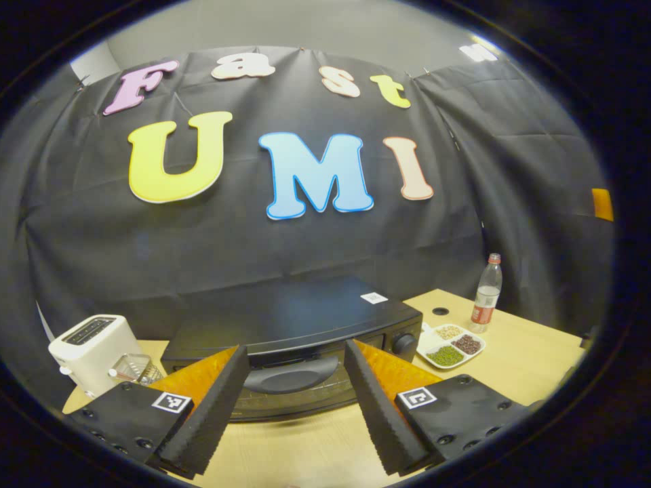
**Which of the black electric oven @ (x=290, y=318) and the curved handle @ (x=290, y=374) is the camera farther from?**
The black electric oven

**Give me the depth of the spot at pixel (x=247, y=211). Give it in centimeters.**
58.5 cm

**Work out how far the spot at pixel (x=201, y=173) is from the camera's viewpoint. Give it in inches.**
20.4 in

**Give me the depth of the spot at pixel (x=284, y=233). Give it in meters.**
0.631 m

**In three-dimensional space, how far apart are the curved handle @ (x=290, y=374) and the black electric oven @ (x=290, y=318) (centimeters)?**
11.5 cm

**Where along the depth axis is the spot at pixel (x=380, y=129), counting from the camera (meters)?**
0.788 m

